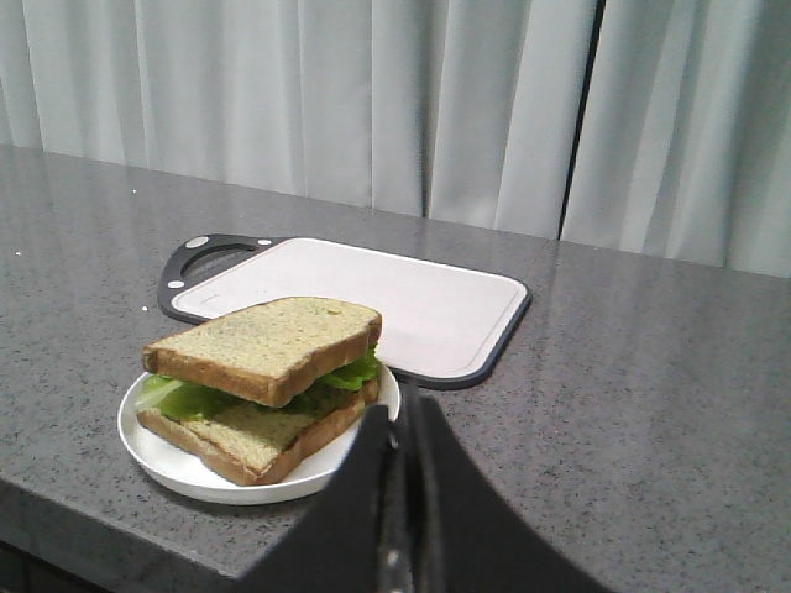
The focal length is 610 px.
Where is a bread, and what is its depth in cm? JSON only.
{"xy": [262, 352], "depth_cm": 37.5}
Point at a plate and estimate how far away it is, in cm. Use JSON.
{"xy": [171, 466], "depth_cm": 37.1}
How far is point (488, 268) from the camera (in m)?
0.713
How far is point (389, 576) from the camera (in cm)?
6.4
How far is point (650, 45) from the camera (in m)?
0.712
